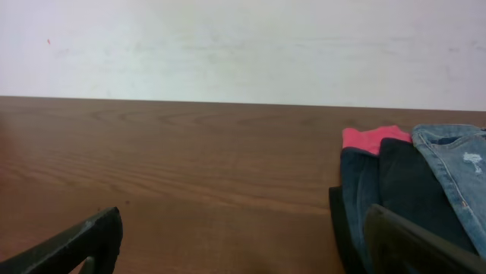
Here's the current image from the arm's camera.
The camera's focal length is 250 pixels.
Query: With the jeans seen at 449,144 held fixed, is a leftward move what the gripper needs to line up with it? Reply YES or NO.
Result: NO
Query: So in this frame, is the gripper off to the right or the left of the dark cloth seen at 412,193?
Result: left
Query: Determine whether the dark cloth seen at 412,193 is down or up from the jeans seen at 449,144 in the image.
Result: down
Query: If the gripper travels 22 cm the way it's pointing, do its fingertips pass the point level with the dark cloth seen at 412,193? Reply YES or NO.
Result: YES
